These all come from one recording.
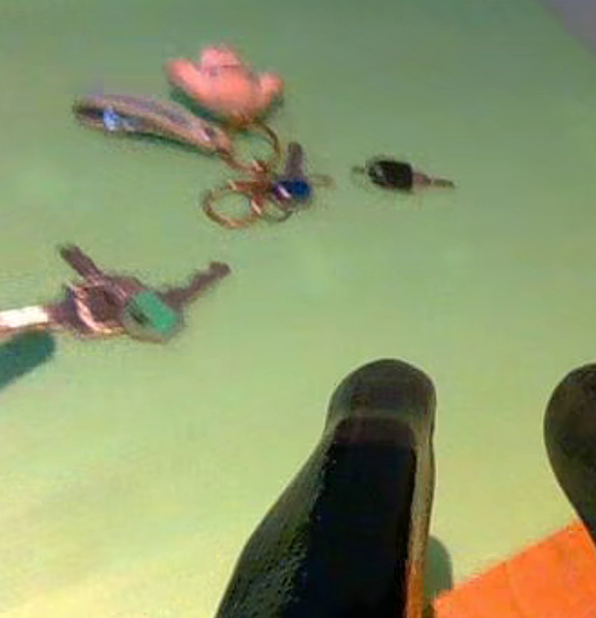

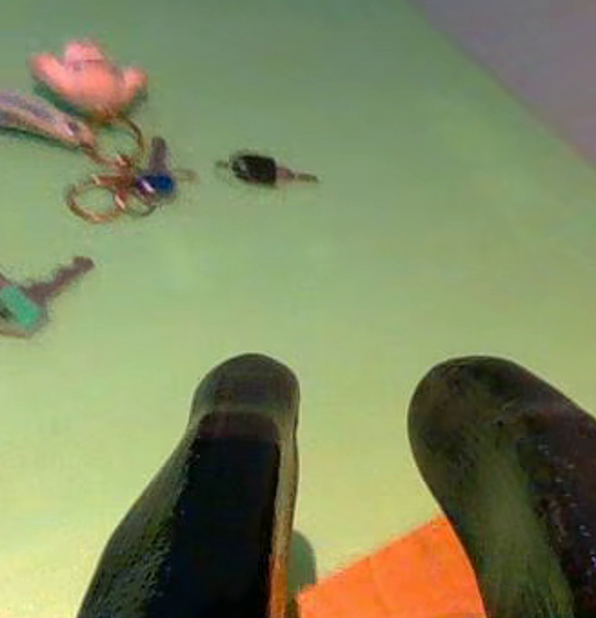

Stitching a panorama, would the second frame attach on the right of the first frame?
Yes

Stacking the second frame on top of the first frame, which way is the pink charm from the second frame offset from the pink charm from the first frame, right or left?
Left

